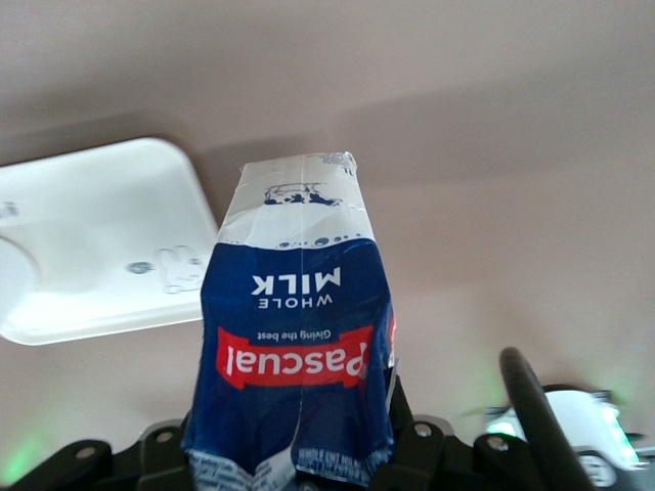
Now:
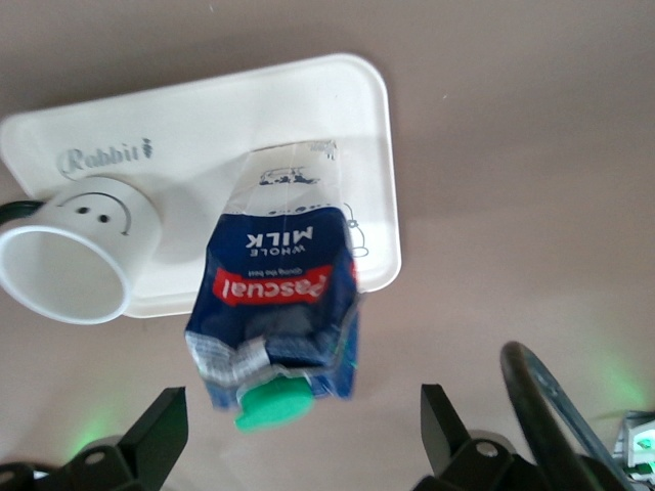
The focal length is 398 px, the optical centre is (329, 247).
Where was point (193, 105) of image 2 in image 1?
[41, 176]
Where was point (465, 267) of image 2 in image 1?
hidden
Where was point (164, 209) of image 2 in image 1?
[36, 255]
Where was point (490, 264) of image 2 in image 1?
hidden
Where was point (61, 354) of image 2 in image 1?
out of view
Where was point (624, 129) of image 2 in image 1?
[392, 182]
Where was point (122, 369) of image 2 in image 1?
[30, 390]
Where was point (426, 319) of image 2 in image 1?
hidden
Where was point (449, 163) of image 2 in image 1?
hidden
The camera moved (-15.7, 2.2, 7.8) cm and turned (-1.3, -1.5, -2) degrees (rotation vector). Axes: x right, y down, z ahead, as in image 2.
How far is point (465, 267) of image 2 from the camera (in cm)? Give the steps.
Match in image 1: hidden, so can't triangulate
Depth ~ 39.2 cm
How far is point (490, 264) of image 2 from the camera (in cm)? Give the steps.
Match in image 1: hidden, so can't triangulate
Depth ~ 38.8 cm
